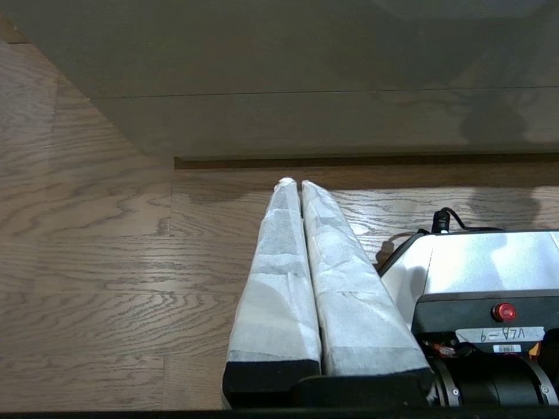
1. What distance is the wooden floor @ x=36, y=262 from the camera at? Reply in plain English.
The camera is separated from the wooden floor @ x=36, y=262 by 85.6 cm.
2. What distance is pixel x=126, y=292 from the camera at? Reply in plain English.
The camera is separated from pixel x=126, y=292 by 84.2 cm.
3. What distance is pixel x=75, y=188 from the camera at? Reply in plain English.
The camera is separated from pixel x=75, y=188 by 89.8 cm.
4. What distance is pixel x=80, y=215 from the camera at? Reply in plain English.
The camera is separated from pixel x=80, y=215 by 88.2 cm.
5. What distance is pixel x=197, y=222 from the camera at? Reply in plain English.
The camera is separated from pixel x=197, y=222 by 87.9 cm.
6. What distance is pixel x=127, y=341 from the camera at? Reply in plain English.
The camera is separated from pixel x=127, y=341 by 81.7 cm.
